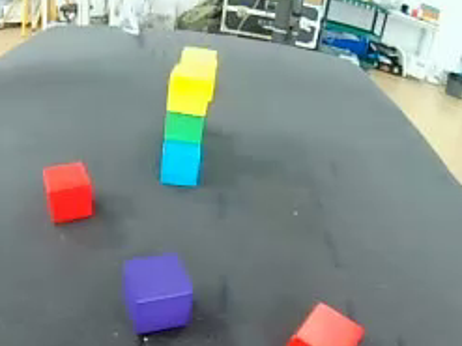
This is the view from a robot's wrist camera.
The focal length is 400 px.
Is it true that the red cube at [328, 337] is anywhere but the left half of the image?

Yes.

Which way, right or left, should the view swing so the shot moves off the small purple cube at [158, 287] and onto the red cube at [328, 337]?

Right.

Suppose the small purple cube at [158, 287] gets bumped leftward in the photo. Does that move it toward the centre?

No.

